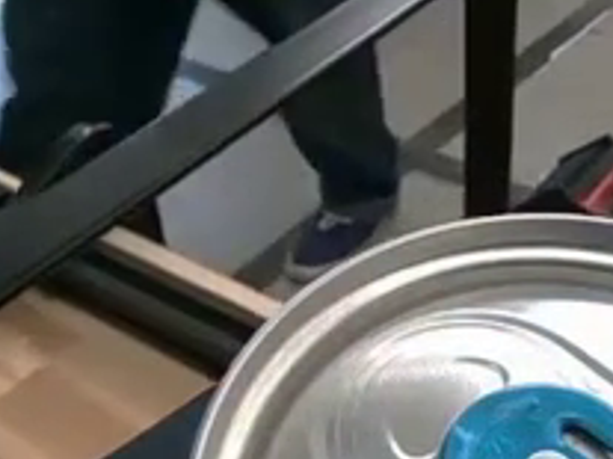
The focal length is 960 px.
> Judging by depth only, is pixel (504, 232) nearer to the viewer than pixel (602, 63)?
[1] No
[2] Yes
[2]
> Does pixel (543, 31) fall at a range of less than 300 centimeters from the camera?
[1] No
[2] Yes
[2]
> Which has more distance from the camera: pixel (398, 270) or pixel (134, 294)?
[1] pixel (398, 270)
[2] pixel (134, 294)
[2]
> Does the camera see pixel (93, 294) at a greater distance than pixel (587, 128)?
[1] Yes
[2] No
[2]
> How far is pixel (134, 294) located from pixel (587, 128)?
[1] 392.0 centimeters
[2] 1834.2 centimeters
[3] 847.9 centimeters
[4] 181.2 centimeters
[4]
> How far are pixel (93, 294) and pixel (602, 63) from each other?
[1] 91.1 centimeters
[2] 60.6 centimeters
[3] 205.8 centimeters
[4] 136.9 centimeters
[3]
